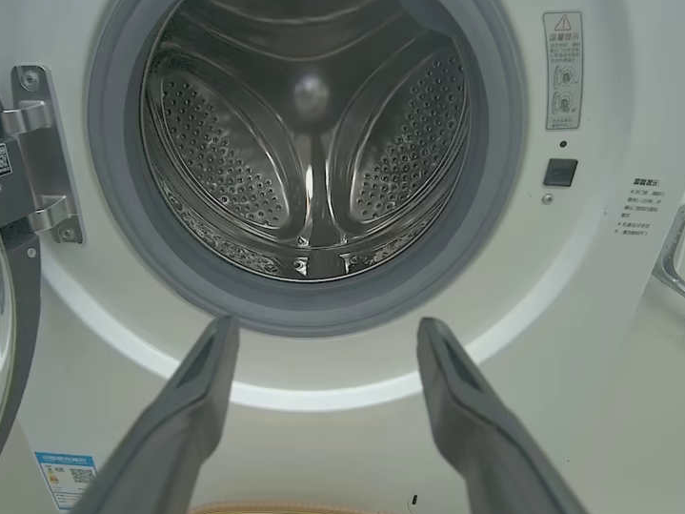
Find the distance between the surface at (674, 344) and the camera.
97.1 centimetres

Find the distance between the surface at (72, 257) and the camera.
38.0 centimetres

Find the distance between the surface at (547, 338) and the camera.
41.4 centimetres

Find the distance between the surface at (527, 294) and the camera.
40.6 centimetres

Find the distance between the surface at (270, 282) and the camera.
42.9 centimetres

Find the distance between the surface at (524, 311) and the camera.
40.9 centimetres

